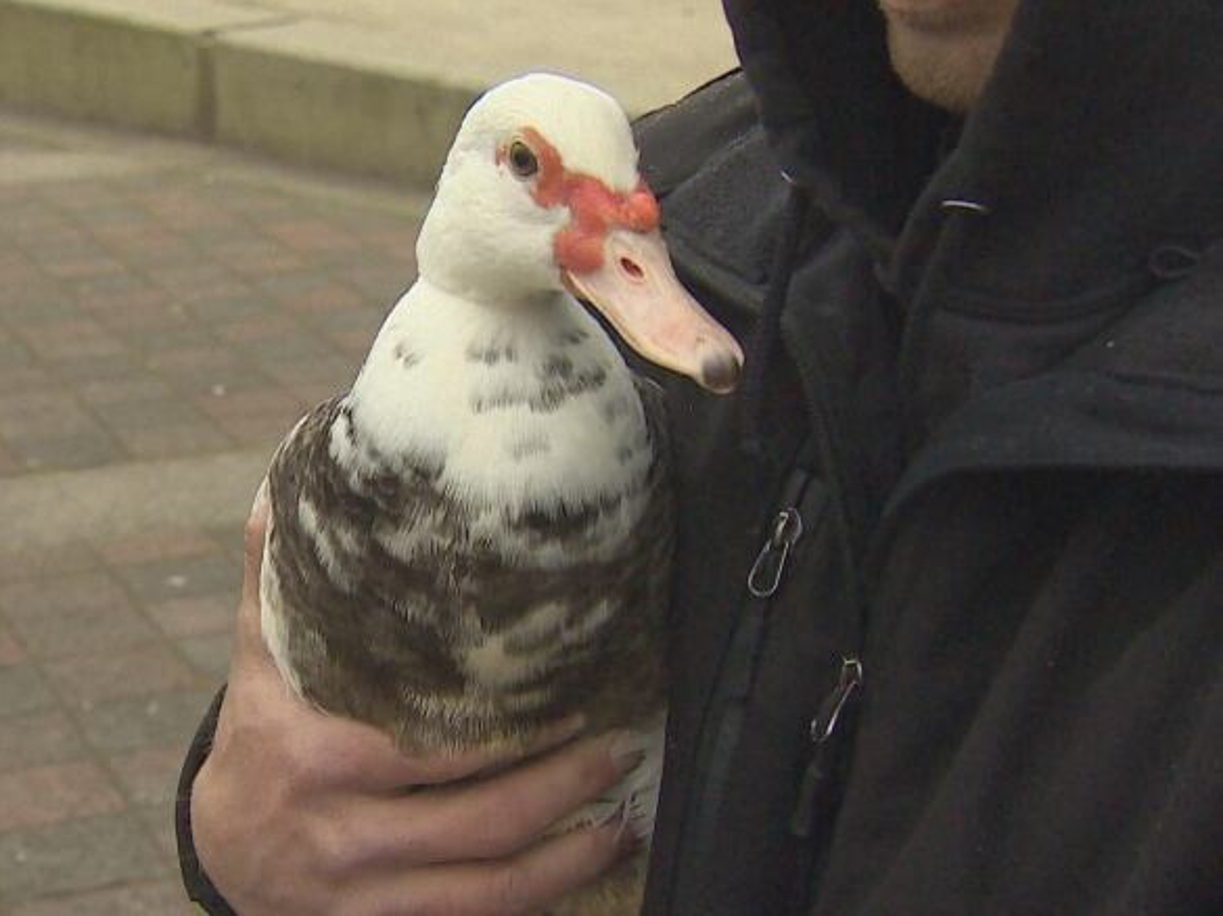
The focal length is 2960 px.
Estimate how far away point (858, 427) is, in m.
1.165
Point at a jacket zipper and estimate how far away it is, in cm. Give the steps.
Position in the image: (743, 659)
Endpoints: (688, 860), (801, 471)
Span in pixels = √((801 - 688)² + (860 - 471)²) = 405 px
Real span ≈ 16.5 cm
Distance = focal length × real span / span in pixels = 2960 × 16.5 / 405 = 120.6 cm
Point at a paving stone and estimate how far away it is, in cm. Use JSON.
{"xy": [67, 856], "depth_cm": 236.0}
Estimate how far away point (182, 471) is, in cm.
316.9
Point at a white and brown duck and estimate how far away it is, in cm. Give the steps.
Position in the image: (500, 459)
Endpoints: (437, 747), (575, 82)
Span in pixels = √((575 - 437)² + (747 - 82)²) = 679 px
Real span ≈ 30.2 cm
Distance = focal length × real span / span in pixels = 2960 × 30.2 / 679 = 131.7 cm
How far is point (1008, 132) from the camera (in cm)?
109.6
